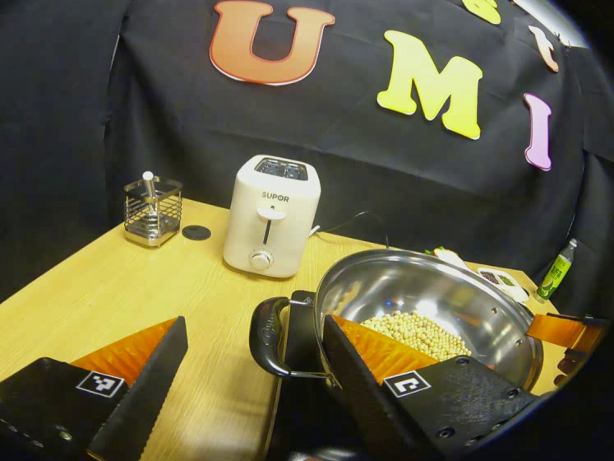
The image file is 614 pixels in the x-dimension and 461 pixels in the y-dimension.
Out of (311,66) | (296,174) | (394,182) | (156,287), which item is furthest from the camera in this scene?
(394,182)

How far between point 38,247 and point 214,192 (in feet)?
1.584

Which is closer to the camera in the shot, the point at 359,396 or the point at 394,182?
the point at 359,396

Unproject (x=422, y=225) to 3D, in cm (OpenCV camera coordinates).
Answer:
(32.9, -1.2, 69.3)

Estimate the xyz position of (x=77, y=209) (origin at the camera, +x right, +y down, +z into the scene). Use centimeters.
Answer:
(-54.6, -4.7, 45.2)

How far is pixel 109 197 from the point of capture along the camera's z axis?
0.533 m

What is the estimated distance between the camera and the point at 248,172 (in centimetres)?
32.3

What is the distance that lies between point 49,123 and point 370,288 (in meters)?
0.687

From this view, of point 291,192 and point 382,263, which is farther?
point 291,192

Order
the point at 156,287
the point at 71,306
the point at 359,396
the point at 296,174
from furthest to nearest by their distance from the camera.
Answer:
1. the point at 296,174
2. the point at 156,287
3. the point at 71,306
4. the point at 359,396

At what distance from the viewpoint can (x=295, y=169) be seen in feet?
1.388

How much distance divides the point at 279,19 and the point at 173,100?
1.185ft

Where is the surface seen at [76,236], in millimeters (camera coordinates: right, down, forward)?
(-564, 31, 465)

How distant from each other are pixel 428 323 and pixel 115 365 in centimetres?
28.6

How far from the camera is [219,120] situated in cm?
52.8

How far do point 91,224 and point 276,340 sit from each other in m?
0.645

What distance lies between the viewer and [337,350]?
124mm

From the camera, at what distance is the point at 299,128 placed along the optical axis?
569mm

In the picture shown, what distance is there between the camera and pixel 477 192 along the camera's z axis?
0.647 m

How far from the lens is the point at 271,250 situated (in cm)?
34.3

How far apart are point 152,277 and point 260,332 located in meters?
0.223

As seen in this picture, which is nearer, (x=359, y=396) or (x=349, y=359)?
(x=359, y=396)

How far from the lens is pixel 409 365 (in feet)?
0.317
